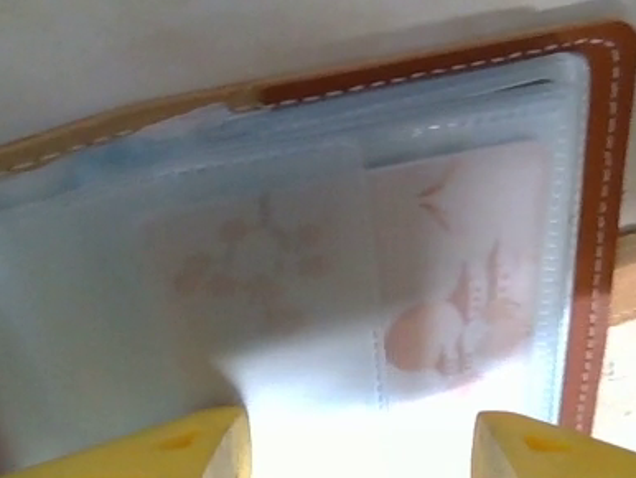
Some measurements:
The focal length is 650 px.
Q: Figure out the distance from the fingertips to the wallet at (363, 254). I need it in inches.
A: 1.1
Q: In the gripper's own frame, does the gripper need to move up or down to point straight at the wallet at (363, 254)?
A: up
